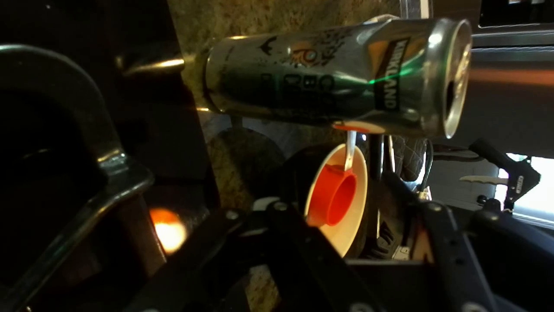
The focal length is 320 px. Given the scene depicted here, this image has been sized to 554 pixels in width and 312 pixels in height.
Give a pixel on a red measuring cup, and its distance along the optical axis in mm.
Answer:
[322, 194], 267 mm

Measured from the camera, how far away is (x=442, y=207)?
0.123 meters

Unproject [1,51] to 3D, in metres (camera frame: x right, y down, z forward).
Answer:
(-0.099, -0.038, 0.114)

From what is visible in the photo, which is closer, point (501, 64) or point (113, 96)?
point (113, 96)

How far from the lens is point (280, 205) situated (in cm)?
12.6

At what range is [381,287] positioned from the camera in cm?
8.6

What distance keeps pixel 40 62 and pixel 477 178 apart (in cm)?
82.6

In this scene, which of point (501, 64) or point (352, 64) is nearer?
point (352, 64)

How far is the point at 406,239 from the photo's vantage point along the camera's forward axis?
139mm

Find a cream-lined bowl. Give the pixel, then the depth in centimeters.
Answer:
(343, 236), 30.3 centimeters

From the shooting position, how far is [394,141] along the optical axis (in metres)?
0.482

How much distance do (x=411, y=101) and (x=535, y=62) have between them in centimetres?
159.3

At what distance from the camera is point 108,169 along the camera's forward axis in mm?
144

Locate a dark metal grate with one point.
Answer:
[127,173]

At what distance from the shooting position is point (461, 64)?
0.144m

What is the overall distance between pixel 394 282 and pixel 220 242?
5.3 cm

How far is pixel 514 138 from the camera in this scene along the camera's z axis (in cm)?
158.8

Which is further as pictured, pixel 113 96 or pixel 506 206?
pixel 506 206

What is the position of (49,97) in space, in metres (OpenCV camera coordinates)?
(-0.092, -0.024, 0.128)

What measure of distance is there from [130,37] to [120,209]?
9.6cm

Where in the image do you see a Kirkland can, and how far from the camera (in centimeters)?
(311,82), 16.6 centimeters
